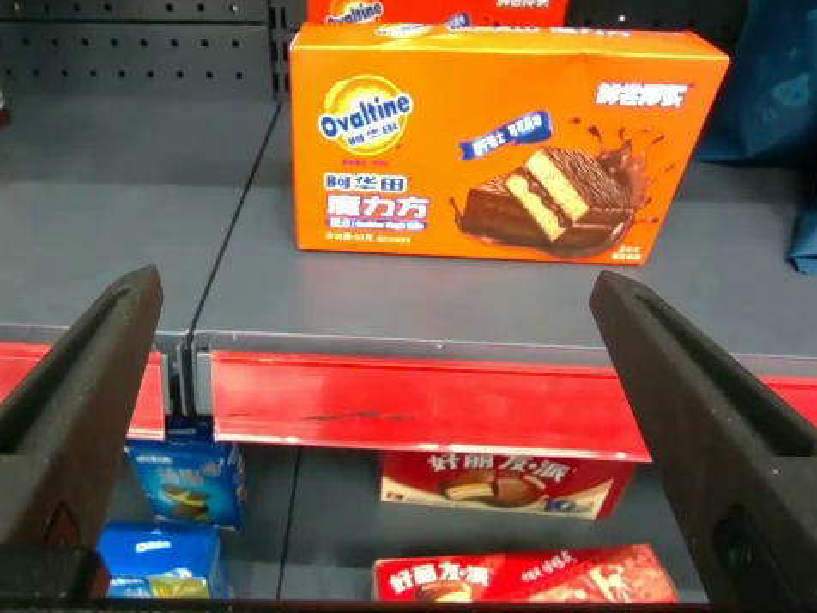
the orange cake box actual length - 174 millimetres
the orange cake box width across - 104 millimetres
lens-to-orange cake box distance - 248 millimetres
